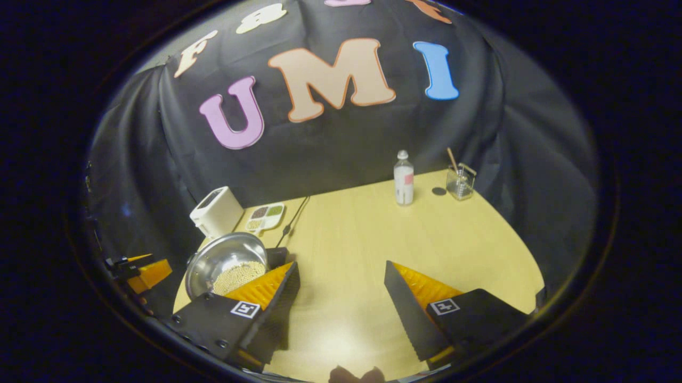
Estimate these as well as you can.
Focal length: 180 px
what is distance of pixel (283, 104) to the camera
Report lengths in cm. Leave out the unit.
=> 46.9
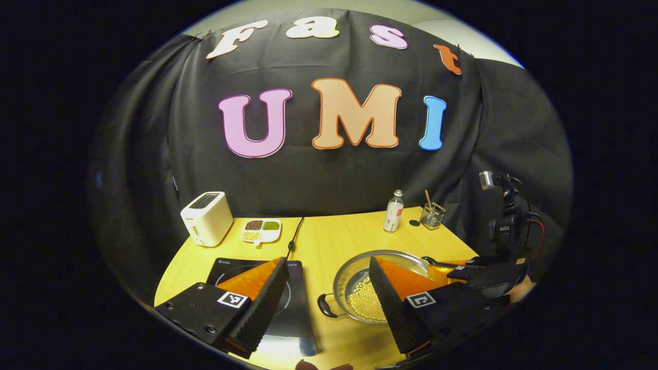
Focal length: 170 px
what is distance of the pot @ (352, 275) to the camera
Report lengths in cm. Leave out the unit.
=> 35.8
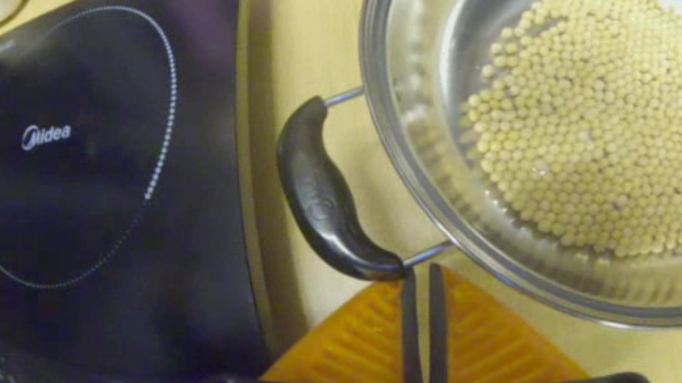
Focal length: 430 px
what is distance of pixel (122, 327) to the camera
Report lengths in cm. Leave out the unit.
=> 17.1
